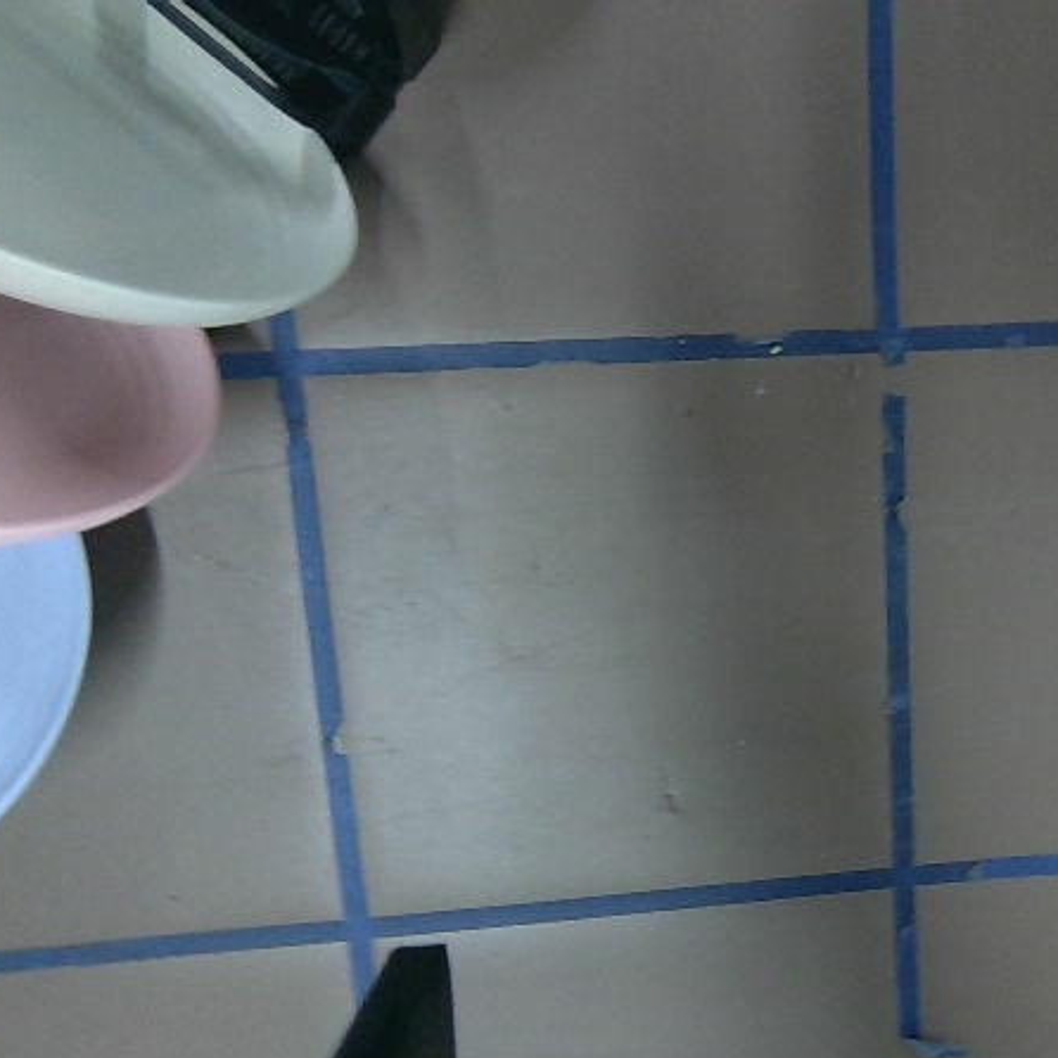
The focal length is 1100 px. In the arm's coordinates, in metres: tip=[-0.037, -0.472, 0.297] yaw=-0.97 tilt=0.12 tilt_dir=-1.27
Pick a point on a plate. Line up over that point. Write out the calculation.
Plate: at (115, 179)
Going straight down, the gripper lands at: (647, 605)
Gap right in the picture ≈ -0.163 m
Gap up in the picture ≈ 0.154 m
Picture right, in the arm's axes = (cos(yaw), sin(yaw)) = (cos(-0.97), sin(-0.97)) = (0.565, -0.825)
Picture up, in the arm's axes = (-sin(yaw), cos(yaw)) = (0.825, 0.565)
Move = gap right × picture right + gap up × picture up = -0.163 × (0.565, -0.825) + 0.154 × (0.825, 0.565) = (0.035, 0.221) m
Goal = tip + move = (-0.037, -0.472) + (0.035, 0.221) = (-0.002, -0.251) m
Distance to move = √(0.035² + 0.221²) = 0.224 m
Lined up before moving (within 0.02 m)? 0.224 ≥ 0.02, so no
